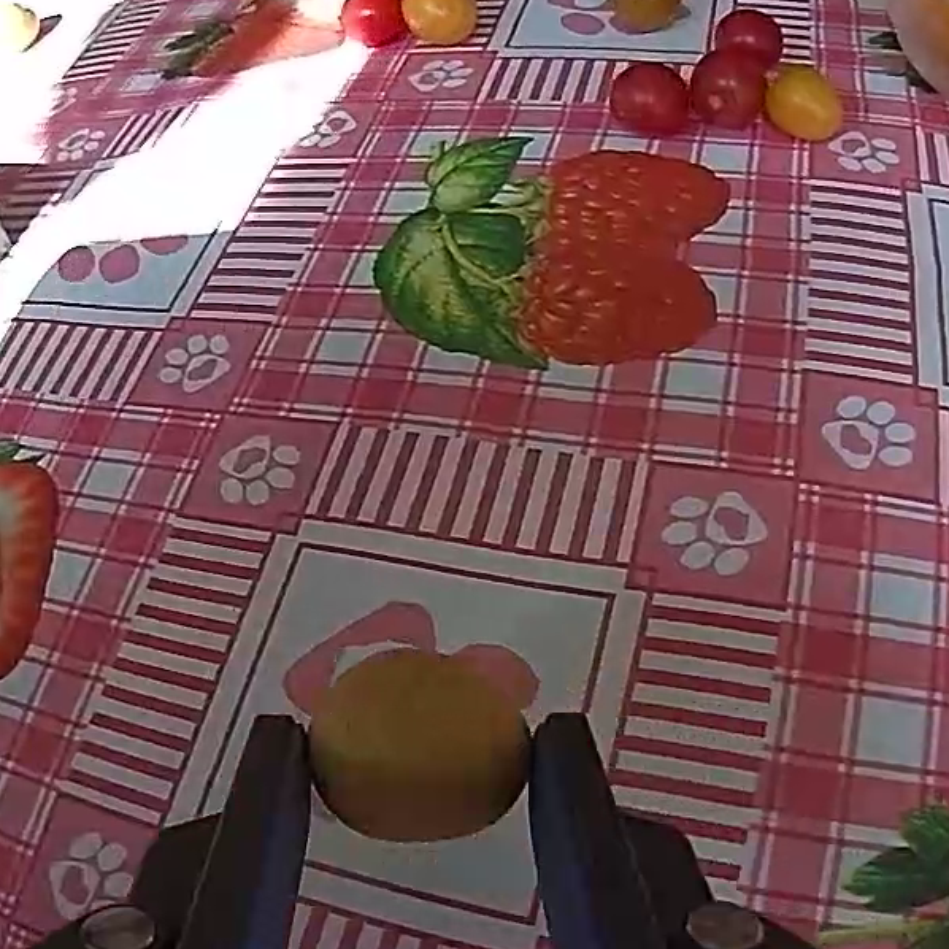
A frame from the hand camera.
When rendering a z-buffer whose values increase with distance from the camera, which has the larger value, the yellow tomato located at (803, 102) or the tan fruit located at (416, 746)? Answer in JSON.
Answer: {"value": "the yellow tomato"}
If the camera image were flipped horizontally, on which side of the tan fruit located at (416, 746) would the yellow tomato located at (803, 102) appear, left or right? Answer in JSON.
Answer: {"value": "left"}
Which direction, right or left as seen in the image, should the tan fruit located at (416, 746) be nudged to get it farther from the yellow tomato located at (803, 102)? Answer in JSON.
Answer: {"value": "left"}
